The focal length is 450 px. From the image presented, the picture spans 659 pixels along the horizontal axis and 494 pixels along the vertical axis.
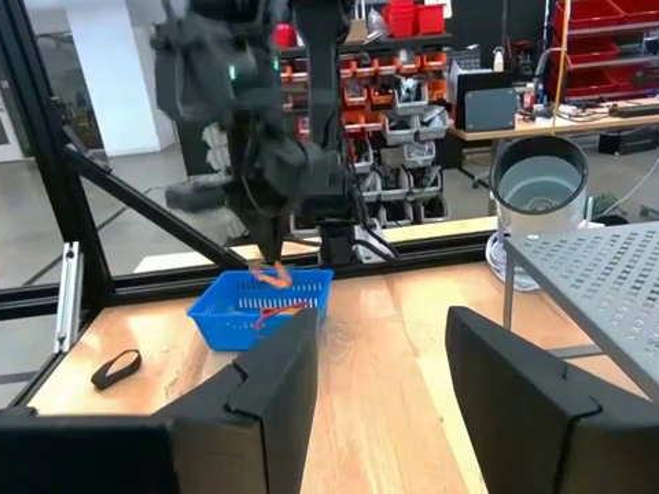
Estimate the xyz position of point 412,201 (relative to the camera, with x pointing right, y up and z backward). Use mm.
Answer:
(446, 246, -2366)

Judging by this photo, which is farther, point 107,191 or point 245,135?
point 107,191

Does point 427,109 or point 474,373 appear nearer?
point 474,373

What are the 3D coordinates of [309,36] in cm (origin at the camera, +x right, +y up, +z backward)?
(-2.6, 27.9, -58.7)

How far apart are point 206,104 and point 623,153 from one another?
437.5cm

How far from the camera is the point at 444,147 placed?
7.724 feet

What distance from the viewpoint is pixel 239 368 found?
72 millimetres

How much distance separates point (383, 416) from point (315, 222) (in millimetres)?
319

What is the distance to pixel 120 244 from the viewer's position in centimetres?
305.2

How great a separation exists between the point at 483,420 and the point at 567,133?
243.3 centimetres

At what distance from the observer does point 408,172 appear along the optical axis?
7.684 feet

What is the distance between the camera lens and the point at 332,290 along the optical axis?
0.643m

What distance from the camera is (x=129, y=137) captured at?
4.589 m

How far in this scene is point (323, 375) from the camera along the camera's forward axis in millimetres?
469

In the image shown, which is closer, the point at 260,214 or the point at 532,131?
the point at 260,214

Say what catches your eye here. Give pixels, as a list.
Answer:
- basket (262, 309)

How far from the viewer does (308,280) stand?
0.580m

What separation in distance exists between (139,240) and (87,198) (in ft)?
8.605
